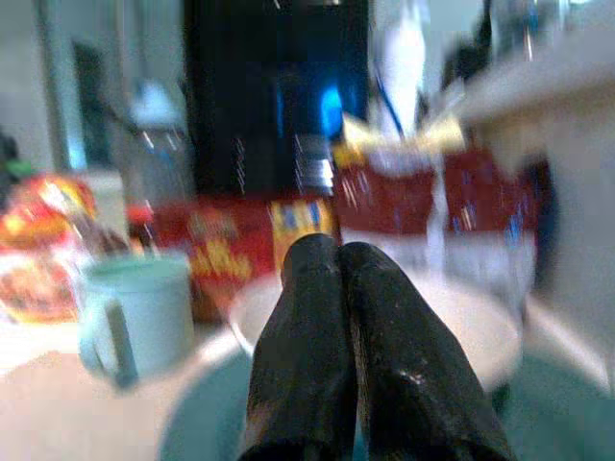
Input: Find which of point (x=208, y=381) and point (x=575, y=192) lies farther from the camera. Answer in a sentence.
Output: Of the two, point (x=208, y=381) and point (x=575, y=192), the farther is point (x=575, y=192).
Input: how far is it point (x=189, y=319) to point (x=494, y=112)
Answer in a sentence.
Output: The estimated distance from point (x=494, y=112) to point (x=189, y=319) is 329 mm.
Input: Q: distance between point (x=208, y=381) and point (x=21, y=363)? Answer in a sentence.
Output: Point (x=21, y=363) lies at a distance from point (x=208, y=381) of about 190 mm.
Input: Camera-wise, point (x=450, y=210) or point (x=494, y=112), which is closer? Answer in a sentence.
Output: Out of point (x=450, y=210) and point (x=494, y=112), closest to the camera is point (x=450, y=210).
